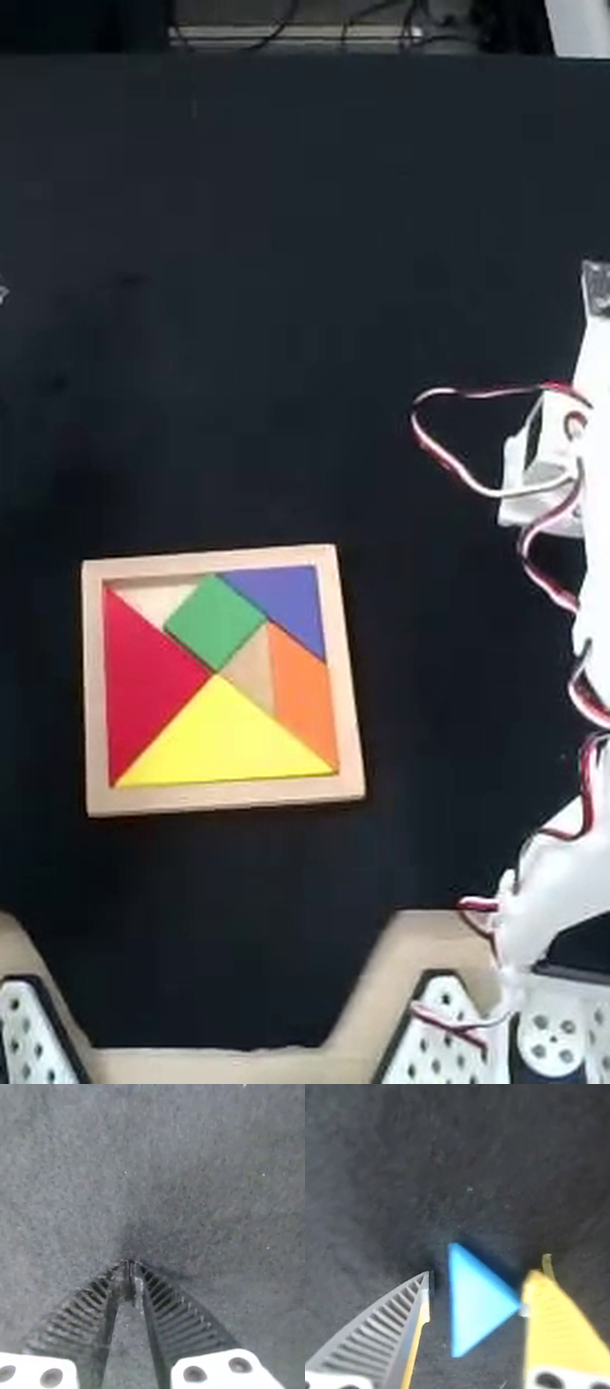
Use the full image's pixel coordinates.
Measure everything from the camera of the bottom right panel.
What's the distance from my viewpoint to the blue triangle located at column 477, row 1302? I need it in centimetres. 11.3 cm
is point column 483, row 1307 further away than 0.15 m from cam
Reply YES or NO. NO
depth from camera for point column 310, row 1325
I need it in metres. 0.117 m
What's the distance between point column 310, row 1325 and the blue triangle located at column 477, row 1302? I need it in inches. 2.5 in
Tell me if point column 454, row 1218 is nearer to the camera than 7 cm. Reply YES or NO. NO
